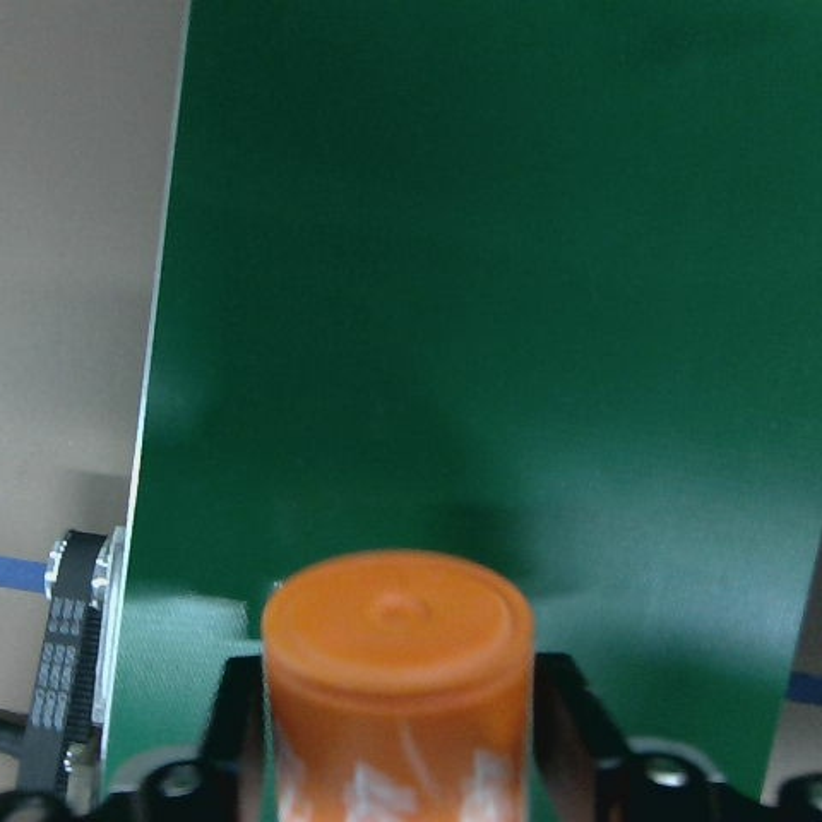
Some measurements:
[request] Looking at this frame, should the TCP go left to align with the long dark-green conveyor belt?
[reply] no
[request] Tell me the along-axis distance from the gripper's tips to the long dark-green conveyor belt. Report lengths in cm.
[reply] 1.7 cm from the fingertips.
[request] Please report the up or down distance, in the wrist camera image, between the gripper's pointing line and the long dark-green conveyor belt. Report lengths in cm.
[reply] 8.7 cm up relative to the gripper axis.
